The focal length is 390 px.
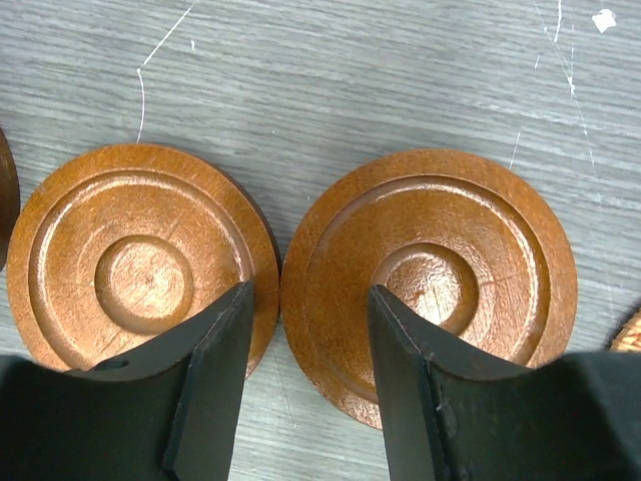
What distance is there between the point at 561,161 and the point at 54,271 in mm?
202

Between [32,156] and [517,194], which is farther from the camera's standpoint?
[32,156]

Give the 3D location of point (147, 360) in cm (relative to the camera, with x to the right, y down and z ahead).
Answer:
(-3.3, 2.3, 7.7)

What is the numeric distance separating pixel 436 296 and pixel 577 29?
0.11 meters

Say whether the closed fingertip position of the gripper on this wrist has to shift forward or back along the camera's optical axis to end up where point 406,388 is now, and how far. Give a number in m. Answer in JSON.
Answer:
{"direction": "back", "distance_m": 0.063}

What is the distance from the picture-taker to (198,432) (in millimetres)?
80

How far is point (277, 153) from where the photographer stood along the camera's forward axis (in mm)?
154

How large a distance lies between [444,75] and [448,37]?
1.4 cm

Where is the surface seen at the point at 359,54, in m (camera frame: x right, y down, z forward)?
(0.017, -0.072, 0.148)

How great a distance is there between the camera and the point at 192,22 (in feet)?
0.49

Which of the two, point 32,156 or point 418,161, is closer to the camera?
point 418,161

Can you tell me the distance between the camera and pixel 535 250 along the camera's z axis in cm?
14.0

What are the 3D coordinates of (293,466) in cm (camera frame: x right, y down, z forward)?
(-0.9, 9.6, 16.9)

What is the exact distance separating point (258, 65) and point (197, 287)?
89mm

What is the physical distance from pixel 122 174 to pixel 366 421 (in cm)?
13.3

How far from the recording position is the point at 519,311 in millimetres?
144

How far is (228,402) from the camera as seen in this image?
107 mm

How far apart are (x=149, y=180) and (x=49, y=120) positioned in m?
0.05

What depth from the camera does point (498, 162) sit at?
5.91 inches

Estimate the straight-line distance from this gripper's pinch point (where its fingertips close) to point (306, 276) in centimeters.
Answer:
0.7

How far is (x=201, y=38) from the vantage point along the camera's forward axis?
15.1 cm

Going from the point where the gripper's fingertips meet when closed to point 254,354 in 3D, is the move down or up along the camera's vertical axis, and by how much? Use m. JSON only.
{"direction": "down", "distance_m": 0.025}

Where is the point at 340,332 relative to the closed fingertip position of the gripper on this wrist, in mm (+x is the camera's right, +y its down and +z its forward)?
(12, 15, 0)

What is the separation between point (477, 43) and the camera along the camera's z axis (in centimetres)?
14.5
